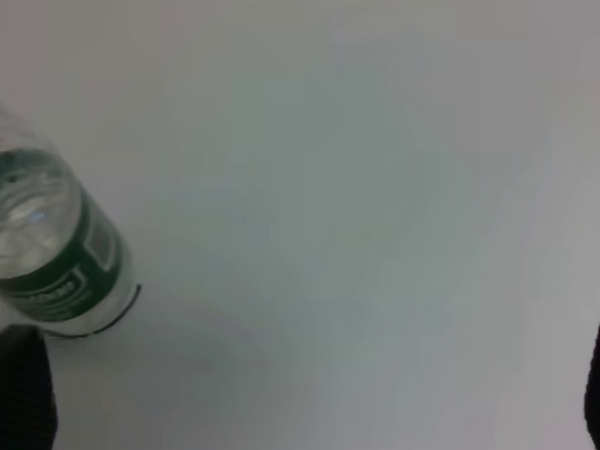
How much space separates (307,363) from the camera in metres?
0.327

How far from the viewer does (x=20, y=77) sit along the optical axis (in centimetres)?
42.7

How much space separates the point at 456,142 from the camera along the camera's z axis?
384 millimetres

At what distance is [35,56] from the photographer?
435mm

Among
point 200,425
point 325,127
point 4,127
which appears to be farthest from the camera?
point 325,127

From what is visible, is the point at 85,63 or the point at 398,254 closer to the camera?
the point at 398,254

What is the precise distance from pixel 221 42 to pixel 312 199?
0.128 meters

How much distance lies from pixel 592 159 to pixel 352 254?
138 millimetres

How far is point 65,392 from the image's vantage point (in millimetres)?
328

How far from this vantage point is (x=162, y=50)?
43.1 cm

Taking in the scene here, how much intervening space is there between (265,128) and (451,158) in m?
0.105

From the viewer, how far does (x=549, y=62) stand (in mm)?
407

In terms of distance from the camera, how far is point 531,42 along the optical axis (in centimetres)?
41.5

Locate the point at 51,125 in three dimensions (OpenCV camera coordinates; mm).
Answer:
(-143, -58, 407)

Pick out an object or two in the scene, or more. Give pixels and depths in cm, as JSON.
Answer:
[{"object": "bottle", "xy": [31, 231], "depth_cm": 26.4}]

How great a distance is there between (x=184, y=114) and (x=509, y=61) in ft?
0.631

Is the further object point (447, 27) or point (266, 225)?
point (447, 27)

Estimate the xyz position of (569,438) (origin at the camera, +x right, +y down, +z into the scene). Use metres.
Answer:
(0.115, 0.091, 0.304)
